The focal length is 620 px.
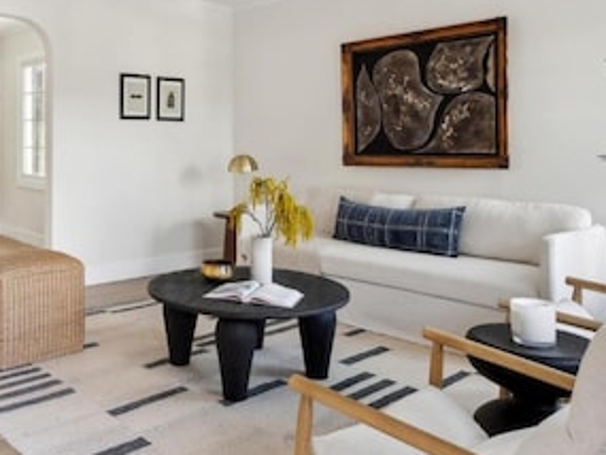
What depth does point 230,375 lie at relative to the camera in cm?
280

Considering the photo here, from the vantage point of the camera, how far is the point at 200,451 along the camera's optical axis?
2.38 meters

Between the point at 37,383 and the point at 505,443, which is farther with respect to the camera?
the point at 37,383

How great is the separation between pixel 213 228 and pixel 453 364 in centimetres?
289

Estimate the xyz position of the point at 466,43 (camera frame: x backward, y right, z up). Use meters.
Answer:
(-4.45, 1.07, 1.26)

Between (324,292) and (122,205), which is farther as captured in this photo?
(122,205)

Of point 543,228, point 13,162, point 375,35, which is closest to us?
point 543,228

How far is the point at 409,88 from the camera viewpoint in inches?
185

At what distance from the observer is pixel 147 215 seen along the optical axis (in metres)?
5.25

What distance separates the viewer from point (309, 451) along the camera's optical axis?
65.3 inches

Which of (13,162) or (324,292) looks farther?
(13,162)

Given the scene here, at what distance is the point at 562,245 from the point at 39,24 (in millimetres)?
3656

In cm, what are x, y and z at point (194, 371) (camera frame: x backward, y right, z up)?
(-314, -56, -71)

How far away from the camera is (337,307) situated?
3.01m

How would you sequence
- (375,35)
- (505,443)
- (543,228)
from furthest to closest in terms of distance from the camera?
(375,35)
(543,228)
(505,443)

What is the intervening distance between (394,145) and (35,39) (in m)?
4.04

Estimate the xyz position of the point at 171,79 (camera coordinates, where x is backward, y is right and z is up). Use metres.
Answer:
(-5.32, -1.17, 1.31)

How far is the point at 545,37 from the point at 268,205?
2.17 metres

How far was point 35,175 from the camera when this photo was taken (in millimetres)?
6482

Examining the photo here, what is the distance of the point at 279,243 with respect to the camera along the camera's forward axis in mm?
4629

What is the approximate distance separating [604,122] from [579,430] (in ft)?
10.1

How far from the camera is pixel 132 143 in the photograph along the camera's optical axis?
5041mm

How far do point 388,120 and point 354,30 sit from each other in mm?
798
